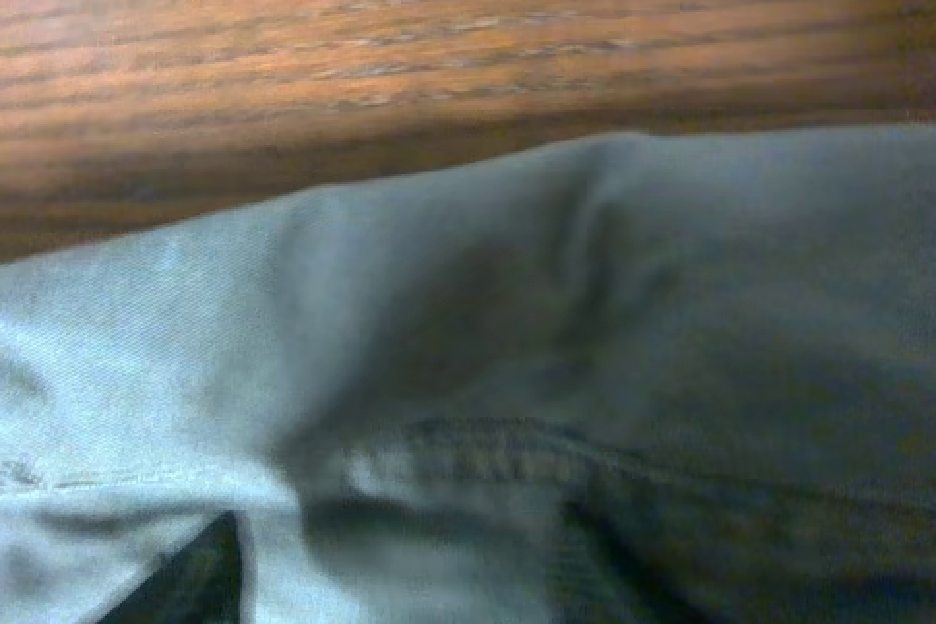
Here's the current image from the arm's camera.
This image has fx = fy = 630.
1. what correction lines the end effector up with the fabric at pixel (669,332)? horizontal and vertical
Right: 0.038 m / up: 0.034 m
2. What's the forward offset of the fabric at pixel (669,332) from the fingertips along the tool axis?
Around 0.008 m
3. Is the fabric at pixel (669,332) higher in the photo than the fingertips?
Yes
